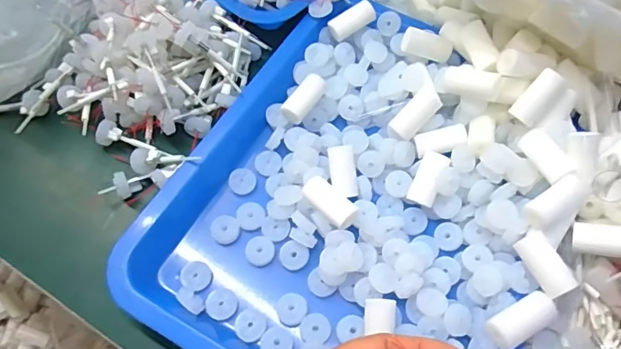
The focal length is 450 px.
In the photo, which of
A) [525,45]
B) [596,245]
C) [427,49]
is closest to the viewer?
[596,245]

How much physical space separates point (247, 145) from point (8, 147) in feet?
0.678

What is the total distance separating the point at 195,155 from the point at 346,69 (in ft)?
0.491

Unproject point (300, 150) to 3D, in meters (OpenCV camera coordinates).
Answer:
(-0.007, -0.018, 0.356)

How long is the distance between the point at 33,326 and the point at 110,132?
1.403 feet

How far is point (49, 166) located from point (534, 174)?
0.388 meters

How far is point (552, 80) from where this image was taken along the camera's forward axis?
0.316 metres

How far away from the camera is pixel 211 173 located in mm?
354

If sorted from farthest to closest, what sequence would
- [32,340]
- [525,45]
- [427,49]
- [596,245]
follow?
[32,340] → [427,49] → [525,45] → [596,245]

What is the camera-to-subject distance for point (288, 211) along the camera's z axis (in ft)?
1.108

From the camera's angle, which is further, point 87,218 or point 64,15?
point 64,15

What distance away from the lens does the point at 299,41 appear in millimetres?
401

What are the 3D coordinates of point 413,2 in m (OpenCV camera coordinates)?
(0.099, -0.164, 0.431)

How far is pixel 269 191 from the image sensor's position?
351 mm

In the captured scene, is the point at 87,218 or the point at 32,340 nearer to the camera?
the point at 87,218

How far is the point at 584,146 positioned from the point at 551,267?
0.294ft

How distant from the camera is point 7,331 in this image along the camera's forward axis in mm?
637

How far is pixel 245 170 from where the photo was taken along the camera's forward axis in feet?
1.194

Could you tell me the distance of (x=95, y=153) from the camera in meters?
0.390

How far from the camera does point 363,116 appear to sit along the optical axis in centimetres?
38.2

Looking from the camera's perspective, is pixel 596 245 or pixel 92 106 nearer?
pixel 596 245

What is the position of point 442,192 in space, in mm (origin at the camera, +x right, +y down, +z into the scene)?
(99, 14, 335)

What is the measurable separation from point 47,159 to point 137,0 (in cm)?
15.4
